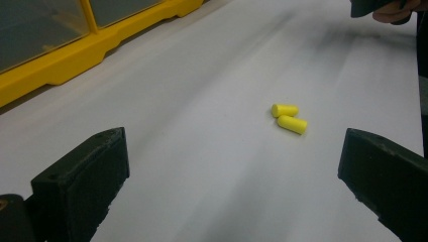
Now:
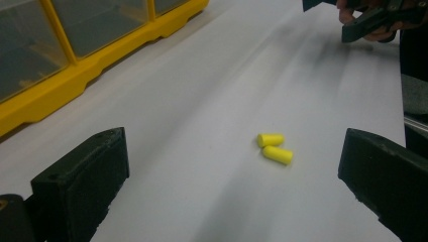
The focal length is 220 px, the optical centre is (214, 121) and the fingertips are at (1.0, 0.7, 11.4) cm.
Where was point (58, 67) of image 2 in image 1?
[79, 34]
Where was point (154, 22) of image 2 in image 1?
[172, 0]
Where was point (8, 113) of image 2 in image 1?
[33, 72]
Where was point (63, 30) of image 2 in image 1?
[88, 0]
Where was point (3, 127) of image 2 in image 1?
[26, 86]
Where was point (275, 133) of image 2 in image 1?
[289, 104]
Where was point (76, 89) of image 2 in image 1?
[95, 57]
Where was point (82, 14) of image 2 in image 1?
out of view
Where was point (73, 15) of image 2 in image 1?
out of view
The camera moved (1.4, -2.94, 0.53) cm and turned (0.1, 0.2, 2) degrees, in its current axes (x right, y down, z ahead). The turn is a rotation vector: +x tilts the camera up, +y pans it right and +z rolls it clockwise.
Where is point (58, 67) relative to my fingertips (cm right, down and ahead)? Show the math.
Same point in image 1: (79, 34)
Lens distortion: small
With the camera's turn undone = (79, 34) rotated by (-0.1, -0.2, -2) degrees = (75, 39)
Disparity in y = 39 - 67 = -28 px
Pixels from centre = 39 - 121 = -82 px
Depth = (focal length · move down - pixels from centre · move ahead) / disparity = (220 · (-2.94) - (-82) · 0.53) / (-28) = (-646.8 - (-43.46)) / (-28) = -603.34 / (-28) = 21.5 cm
Right of the camera ≈ -15.4 cm
Down from the camera ≈ -5.4 cm
Offset = (right, down, depth) - fingertips = (-15.4, -5.4, 21.5) - (1.0, 0.7, 11.4) = (-16.4, -6.1, 10.1) cm
Between the fingers? no
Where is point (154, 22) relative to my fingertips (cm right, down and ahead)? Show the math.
Same point in image 1: (172, 0)
Lens distortion: small
With the camera's turn undone = (172, 0) rotated by (-0.1, -0.2, -2) degrees = (167, 2)
Disparity in y = 2 - 22 = -20 px
Pixels from centre = 2 - 121 = -119 px
Depth = (focal length · move down - pixels from centre · move ahead) / disparity = (220 · (-2.94) - (-119) · 0.53) / (-20) = (-646.8 - (-63.07)) / (-20) = -583.73 / (-20) = 29.2 cm
Right of the camera = (x - centre x) · depth / focal length = (154 - 214) · 29.2 / 220 = -8.0 cm
Down from the camera = (y - centre y) · depth / focal length = (22 - 121) · 29.2 / 220 = -13.1 cm
Offset = (right, down, depth) - fingertips = (-8.0, -13.1, 29.2) - (1.0, 0.7, 11.4) = (-9.0, -13.8, 17.8) cm
Between the fingers? no
